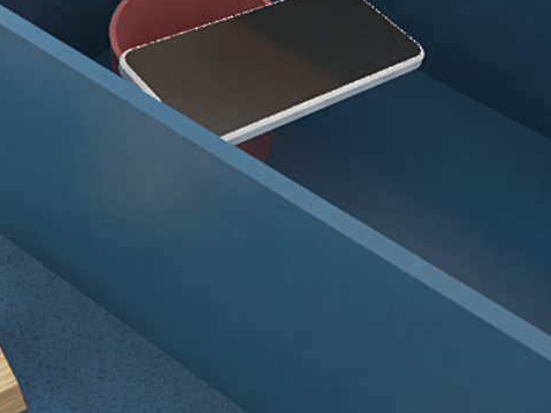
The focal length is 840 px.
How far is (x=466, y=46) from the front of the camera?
1.674ft

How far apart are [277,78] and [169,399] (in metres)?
0.161

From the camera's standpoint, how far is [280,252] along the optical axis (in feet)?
0.938

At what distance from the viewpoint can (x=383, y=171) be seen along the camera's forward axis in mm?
492

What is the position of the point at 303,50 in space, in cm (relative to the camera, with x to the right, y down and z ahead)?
(1.4, -7.7, 41.7)

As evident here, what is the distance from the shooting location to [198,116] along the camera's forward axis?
0.370 m

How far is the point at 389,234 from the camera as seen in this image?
465 millimetres

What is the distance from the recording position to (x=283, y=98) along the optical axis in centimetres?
39.0

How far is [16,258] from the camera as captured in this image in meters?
0.437

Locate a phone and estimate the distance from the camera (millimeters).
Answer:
(273, 62), 406 millimeters

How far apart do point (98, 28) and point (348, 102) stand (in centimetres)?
16.0

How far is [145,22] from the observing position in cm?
46.8

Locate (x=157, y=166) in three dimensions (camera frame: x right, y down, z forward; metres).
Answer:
(-0.042, -0.014, 0.298)
